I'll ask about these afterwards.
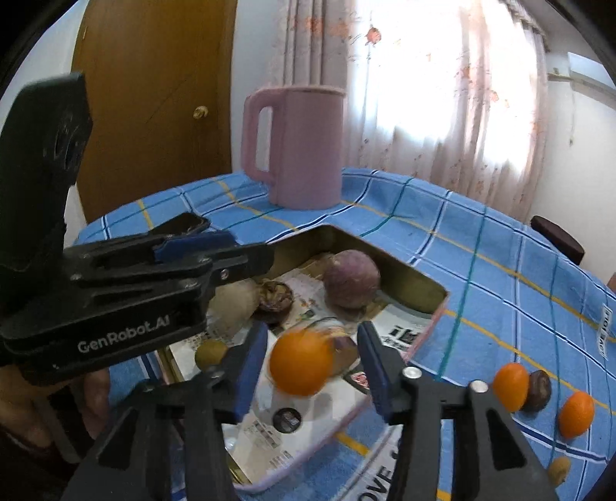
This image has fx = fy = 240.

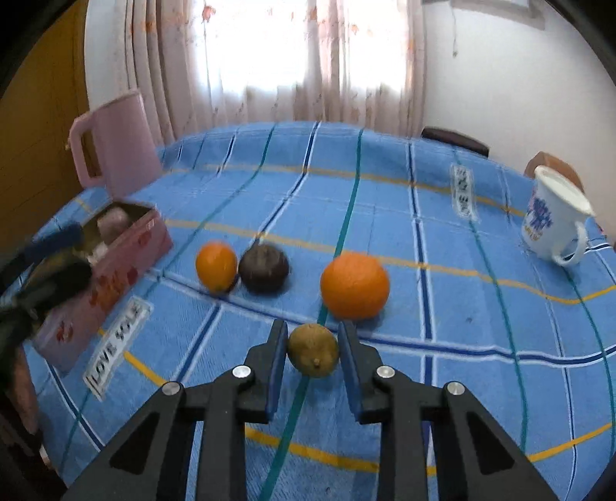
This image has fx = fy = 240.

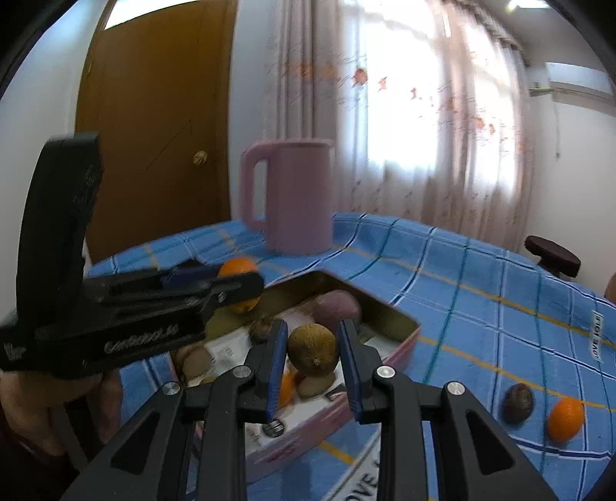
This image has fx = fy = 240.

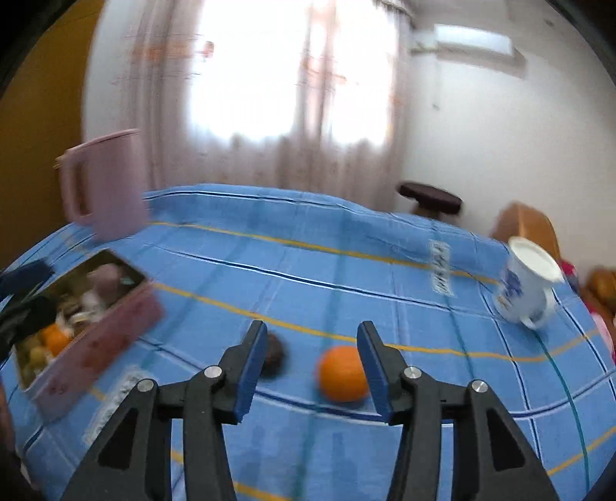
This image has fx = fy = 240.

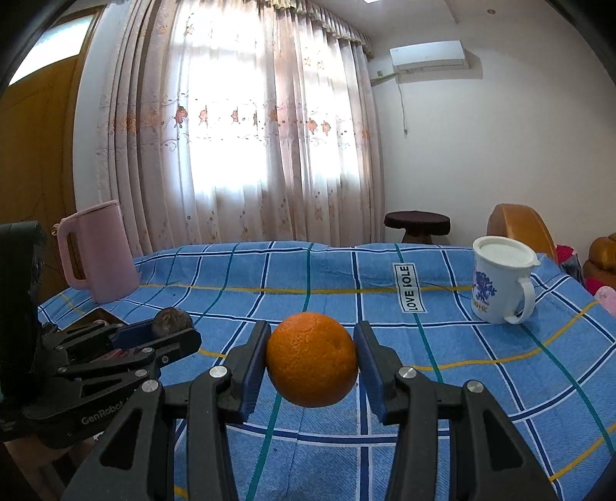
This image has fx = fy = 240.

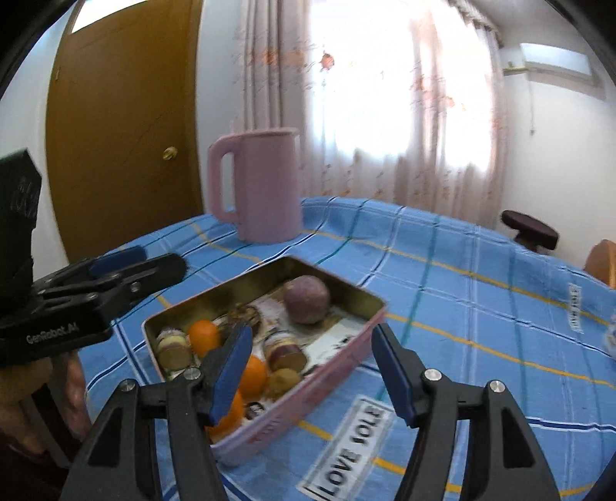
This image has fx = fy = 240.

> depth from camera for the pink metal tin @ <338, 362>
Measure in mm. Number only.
167
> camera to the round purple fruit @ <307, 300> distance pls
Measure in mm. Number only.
229
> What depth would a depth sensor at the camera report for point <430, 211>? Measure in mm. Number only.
1432
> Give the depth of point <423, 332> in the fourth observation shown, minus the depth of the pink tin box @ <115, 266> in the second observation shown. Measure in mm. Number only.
67
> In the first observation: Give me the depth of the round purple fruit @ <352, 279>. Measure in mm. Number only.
186
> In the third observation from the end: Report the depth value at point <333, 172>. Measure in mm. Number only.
1625
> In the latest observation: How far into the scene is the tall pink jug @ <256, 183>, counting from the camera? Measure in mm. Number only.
396
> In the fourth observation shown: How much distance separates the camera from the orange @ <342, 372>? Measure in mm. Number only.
158
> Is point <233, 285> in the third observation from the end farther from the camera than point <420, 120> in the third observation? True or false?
false
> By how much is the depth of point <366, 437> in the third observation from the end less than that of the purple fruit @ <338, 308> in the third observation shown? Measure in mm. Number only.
82
